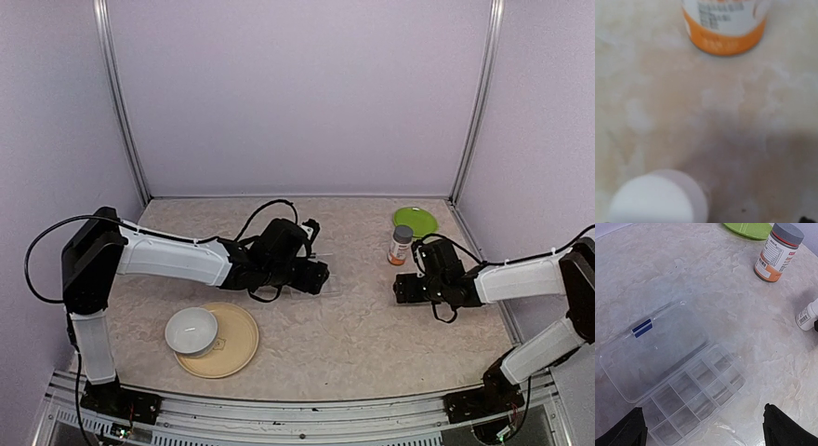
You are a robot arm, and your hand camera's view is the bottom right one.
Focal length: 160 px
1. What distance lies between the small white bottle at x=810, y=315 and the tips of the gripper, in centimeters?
21.8 cm.
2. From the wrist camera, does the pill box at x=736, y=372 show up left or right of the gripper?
Right.
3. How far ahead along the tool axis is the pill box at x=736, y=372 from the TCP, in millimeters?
97 mm.
